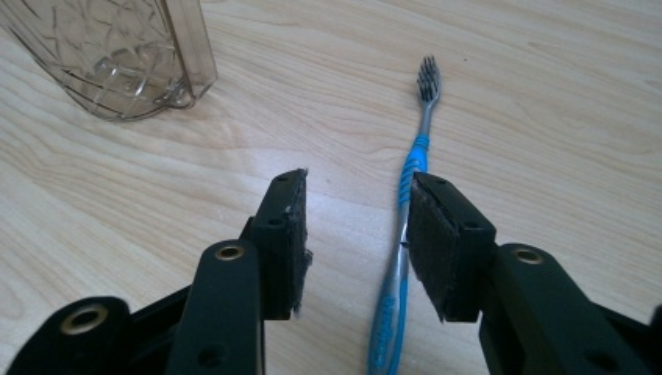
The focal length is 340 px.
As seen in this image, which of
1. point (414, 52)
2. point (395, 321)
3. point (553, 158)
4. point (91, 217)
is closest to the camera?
point (395, 321)

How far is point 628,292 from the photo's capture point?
0.153 meters

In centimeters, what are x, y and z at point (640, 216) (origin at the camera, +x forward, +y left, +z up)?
(17.3, -15.9, -1.5)

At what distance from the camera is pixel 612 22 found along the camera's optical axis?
0.253 m

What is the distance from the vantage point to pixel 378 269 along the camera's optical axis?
6.18 inches

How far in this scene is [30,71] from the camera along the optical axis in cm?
22.1

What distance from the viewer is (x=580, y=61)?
23.1 cm

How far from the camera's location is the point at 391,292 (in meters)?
0.143

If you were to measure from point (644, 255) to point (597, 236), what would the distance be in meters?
0.021

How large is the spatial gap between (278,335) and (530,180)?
0.494ft

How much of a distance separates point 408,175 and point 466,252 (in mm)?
100

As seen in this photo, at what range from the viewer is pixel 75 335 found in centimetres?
5.2

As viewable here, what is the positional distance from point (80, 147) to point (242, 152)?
0.092m

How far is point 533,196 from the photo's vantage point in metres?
0.178

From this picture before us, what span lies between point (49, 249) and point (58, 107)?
9.6cm

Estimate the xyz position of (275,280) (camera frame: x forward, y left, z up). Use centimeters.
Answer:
(7.7, 1.2, -2.1)

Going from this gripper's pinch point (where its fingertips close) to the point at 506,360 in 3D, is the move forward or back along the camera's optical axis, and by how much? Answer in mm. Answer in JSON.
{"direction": "back", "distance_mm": 49}

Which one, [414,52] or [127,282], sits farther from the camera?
[414,52]

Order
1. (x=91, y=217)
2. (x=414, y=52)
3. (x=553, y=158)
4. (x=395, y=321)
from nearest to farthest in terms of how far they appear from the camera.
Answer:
1. (x=395, y=321)
2. (x=91, y=217)
3. (x=553, y=158)
4. (x=414, y=52)

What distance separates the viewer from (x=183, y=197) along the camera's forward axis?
17.5cm

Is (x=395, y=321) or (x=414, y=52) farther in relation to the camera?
(x=414, y=52)

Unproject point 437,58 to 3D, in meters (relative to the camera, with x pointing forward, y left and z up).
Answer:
(0.230, -0.073, 0.087)

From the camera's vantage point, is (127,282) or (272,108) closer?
(127,282)

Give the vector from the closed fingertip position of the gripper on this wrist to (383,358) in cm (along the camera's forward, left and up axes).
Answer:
(2.1, -1.2, -6.1)

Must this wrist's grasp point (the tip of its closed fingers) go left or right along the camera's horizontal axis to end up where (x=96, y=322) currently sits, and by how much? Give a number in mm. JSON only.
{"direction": "left", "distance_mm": 47}

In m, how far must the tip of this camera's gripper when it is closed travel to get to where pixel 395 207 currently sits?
0.066

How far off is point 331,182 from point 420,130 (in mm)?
60
